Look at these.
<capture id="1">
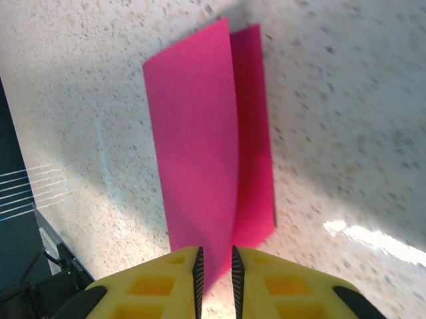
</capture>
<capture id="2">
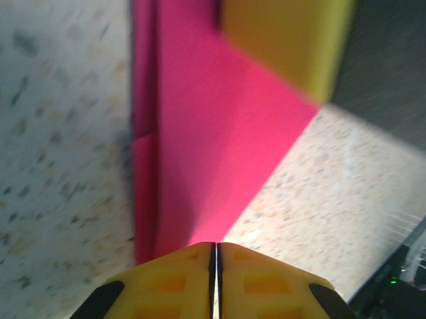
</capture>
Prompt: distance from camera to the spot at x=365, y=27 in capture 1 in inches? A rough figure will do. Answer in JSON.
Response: {"result_in": 3}

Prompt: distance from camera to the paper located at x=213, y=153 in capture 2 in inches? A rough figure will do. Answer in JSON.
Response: {"result_in": 4}

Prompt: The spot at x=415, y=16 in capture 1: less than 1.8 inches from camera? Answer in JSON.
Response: {"result": false}

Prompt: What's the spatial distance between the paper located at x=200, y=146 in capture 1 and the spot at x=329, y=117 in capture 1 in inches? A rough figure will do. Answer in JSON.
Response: {"result_in": 3}

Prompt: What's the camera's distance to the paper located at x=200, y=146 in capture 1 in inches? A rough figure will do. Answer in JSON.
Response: {"result_in": 6}

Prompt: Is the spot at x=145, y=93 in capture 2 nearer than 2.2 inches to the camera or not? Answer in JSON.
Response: {"result": false}

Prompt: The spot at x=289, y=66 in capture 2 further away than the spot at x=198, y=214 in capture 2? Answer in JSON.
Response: {"result": false}

